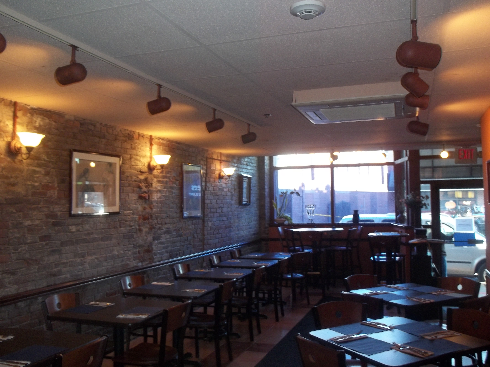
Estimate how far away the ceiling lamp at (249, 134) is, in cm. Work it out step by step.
Opposite edges: (247, 124), (256, 138)
True span ~ 17.9 cm
Apparent span = sqrt((256 - 247)**2 + (138 - 124)**2) = 17 px
Focal length ~ 470 px
Depth = focal length * true span / apparent span = 470 * 17.9 / 17 = 494.9 cm
